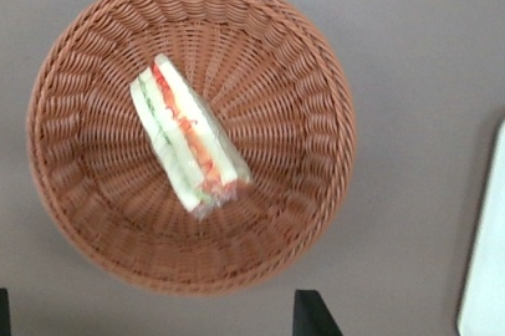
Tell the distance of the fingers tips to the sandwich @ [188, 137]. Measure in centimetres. approximately 22.5 centimeters
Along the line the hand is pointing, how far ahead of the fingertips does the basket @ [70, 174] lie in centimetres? approximately 30.6 centimeters
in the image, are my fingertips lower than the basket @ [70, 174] yes
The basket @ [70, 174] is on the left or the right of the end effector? left
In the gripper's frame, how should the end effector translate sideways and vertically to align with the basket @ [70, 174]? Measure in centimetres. left 10.4 centimeters; down 3.0 centimeters
